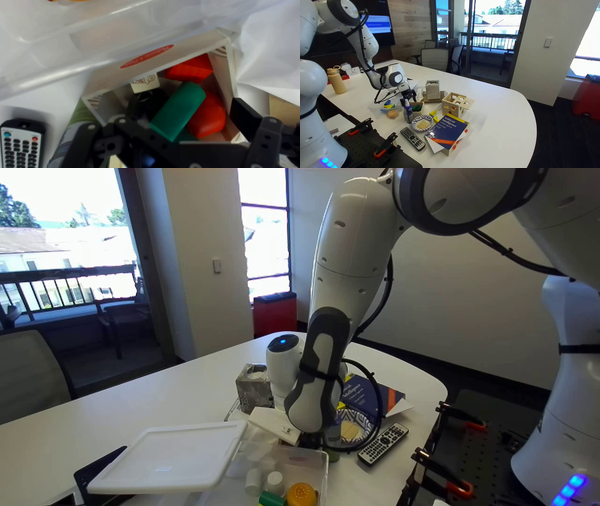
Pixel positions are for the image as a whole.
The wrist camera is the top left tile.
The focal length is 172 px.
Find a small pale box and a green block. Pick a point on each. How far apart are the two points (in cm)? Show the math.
Small pale box: at (222, 67), depth ≈ 15.5 cm
Green block: at (178, 111), depth ≈ 16.2 cm
Offset in the image plane ≈ 5.6 cm
Depth offset = 16.2 - 15.5 = 0.7 cm
Straight-line distance = √(offset in the image plane² + depth offset²) = √(5.6² + 0.7²) = 5.6 cm
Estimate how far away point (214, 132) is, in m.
0.201
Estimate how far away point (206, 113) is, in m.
0.184
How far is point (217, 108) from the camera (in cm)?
18.5
